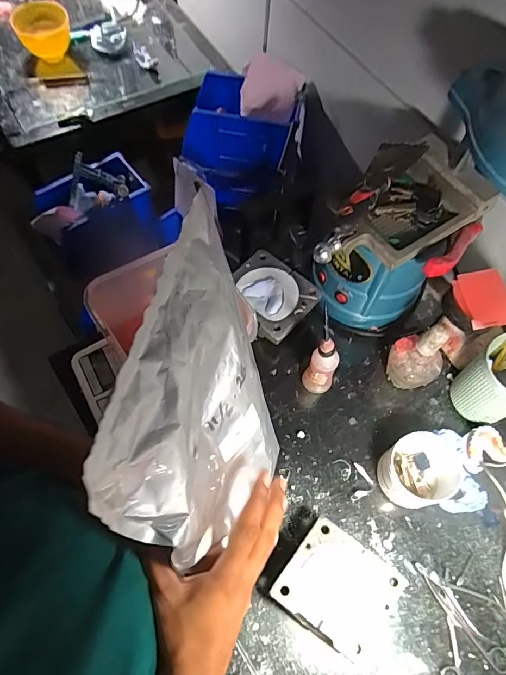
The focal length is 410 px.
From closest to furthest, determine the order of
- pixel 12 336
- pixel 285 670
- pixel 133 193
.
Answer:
1. pixel 285 670
2. pixel 133 193
3. pixel 12 336

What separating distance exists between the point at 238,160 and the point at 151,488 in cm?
81.4

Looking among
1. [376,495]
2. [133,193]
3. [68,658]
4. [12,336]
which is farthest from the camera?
[12,336]

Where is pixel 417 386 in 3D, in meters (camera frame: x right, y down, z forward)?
(0.241, 0.079, 0.608)

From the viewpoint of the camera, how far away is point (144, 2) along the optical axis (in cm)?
114.7

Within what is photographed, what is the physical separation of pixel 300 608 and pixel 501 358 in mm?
430

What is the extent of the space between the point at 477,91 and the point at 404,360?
0.303 metres

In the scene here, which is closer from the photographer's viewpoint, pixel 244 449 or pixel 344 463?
pixel 244 449

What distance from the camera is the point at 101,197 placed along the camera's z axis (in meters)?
0.913

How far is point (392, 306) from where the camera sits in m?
0.647

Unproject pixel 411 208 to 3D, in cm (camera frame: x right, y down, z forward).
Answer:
(20.9, -15.9, 60.1)

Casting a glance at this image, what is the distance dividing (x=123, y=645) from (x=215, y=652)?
83 mm

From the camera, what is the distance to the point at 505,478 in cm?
57.7

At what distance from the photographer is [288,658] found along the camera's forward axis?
0.426m

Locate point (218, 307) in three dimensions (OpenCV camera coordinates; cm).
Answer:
(-2.5, -1.7, 30.5)

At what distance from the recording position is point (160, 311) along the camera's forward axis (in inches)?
9.97

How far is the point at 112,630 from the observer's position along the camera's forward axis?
228 mm

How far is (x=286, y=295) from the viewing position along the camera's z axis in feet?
2.168

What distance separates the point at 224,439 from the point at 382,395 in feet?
1.233

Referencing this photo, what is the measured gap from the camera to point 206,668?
10.55 inches

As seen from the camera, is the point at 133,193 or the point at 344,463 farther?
the point at 133,193

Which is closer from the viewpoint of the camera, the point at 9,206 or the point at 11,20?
the point at 11,20

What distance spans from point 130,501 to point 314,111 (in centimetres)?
91.7
